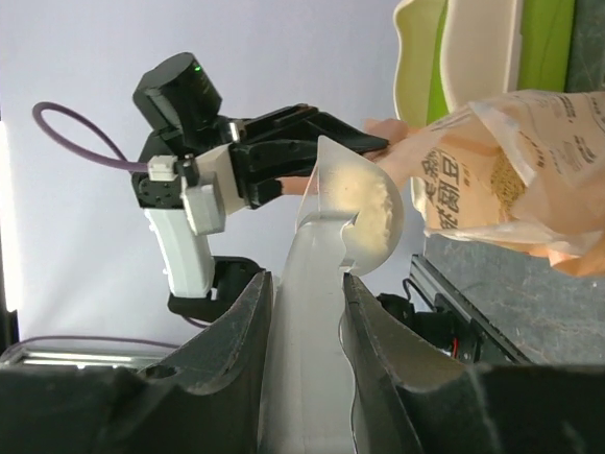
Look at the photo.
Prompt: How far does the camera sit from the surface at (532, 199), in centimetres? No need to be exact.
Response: roughly 25 centimetres

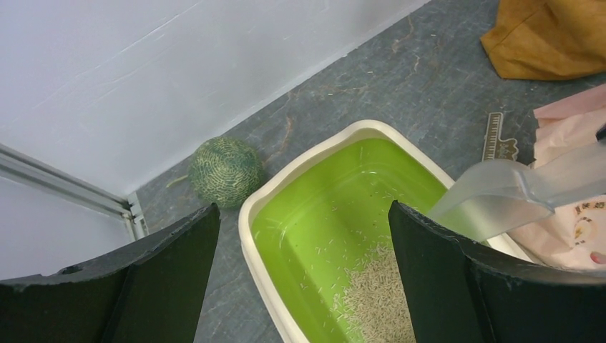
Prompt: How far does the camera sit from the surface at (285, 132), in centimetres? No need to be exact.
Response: roughly 60 centimetres

